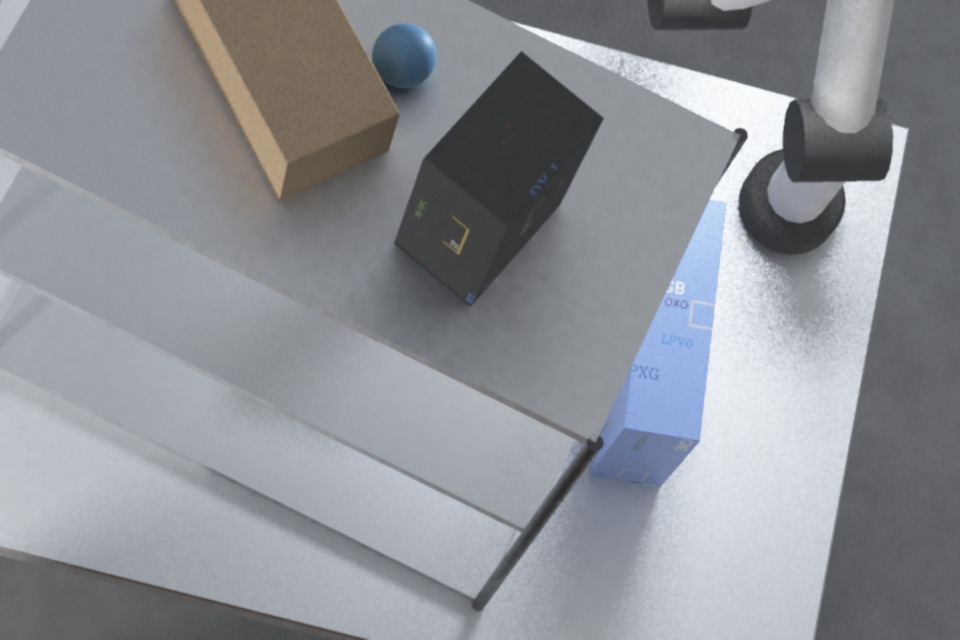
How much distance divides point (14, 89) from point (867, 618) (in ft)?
4.984

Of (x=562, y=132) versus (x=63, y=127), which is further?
(x=63, y=127)

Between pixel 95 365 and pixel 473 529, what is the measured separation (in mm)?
345

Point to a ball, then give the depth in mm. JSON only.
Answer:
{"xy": [404, 55], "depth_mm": 1745}

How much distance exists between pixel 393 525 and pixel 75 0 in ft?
2.066

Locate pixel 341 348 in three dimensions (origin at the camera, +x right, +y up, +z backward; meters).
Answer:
(-0.104, -0.021, -1.994)

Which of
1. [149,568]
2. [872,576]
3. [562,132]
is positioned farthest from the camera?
[872,576]

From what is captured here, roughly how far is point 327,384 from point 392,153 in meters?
0.274

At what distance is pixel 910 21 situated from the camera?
10.537 ft

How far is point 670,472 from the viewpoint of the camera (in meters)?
2.234

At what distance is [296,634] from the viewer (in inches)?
113.43

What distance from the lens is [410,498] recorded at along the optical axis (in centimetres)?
223.6

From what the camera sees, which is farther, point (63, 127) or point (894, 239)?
point (894, 239)

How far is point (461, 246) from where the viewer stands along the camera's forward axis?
65.71 inches

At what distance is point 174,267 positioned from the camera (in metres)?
1.995

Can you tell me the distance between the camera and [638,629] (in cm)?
224.4

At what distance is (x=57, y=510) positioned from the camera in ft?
7.228

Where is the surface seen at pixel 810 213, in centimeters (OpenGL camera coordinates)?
(28.8, 9.3, -231.7)
